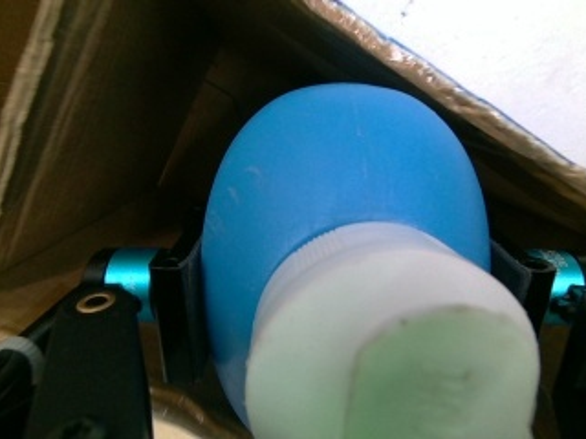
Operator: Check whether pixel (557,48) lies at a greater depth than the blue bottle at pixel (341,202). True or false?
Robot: true
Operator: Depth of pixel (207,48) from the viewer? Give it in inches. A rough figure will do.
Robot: around 8 in
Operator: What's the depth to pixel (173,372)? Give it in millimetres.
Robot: around 85 mm
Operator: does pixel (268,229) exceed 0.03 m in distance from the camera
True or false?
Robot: true
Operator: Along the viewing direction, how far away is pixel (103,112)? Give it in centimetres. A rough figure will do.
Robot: around 11 cm
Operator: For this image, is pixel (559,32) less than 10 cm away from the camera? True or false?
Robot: false
